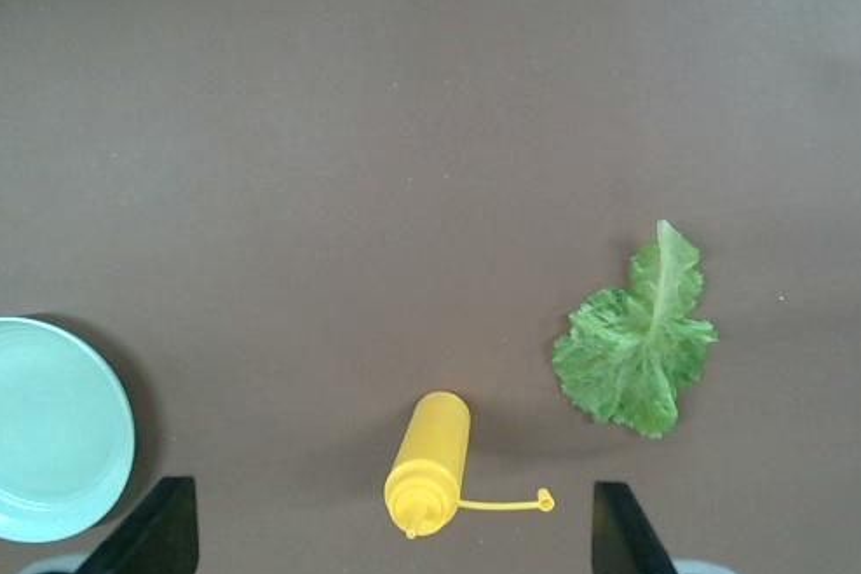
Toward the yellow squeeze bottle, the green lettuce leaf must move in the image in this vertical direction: down.
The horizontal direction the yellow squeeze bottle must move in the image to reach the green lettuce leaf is right.
